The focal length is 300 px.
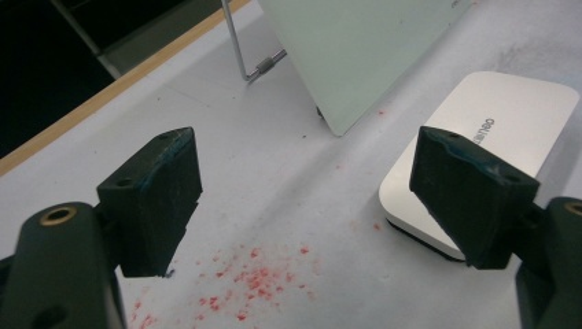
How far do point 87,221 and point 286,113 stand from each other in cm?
21.5

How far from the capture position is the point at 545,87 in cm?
18.6

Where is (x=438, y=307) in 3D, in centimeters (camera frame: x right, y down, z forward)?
(7.1, 6.9, 14.3)

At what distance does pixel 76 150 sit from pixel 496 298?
1.292 ft

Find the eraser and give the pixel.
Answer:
(481,137)

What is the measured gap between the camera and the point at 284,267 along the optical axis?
7.00 inches

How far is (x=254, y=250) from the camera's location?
0.191 metres

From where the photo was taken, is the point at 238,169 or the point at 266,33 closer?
the point at 238,169

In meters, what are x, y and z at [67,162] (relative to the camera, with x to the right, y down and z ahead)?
(-0.240, -0.003, 0.318)

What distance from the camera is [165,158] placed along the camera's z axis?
0.263ft

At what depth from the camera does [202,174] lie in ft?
0.811

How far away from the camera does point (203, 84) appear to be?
0.341 metres

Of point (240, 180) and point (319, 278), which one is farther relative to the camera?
point (240, 180)

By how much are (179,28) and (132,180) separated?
1867 millimetres

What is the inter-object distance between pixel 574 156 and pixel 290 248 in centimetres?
17.4

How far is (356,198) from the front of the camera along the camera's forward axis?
0.194 meters

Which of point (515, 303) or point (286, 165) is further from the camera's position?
point (286, 165)

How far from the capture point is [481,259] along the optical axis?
7.5cm
